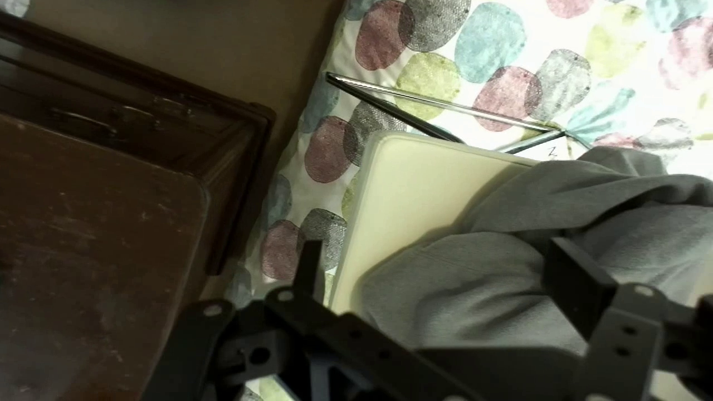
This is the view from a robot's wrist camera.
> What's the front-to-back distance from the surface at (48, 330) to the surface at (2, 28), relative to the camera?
52.1 cm
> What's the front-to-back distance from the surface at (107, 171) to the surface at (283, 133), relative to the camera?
79.0 cm
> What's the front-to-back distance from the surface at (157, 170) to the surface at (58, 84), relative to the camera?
19.2 cm
